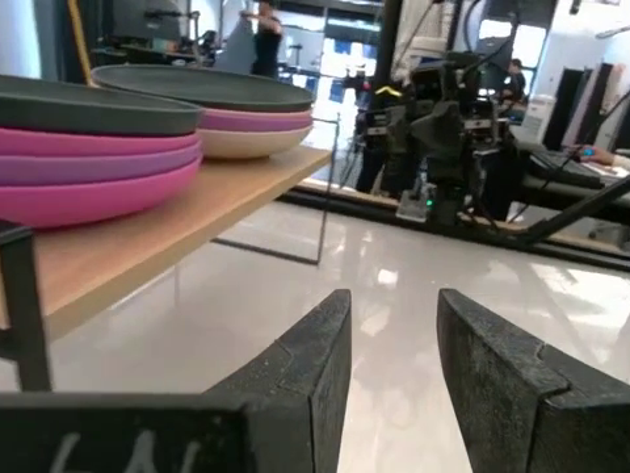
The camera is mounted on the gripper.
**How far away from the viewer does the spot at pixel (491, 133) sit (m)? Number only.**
0.528

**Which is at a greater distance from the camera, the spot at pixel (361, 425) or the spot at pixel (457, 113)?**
spot at pixel (457, 113)

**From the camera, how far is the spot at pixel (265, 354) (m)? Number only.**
0.073

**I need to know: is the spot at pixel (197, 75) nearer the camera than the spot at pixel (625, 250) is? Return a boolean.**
true

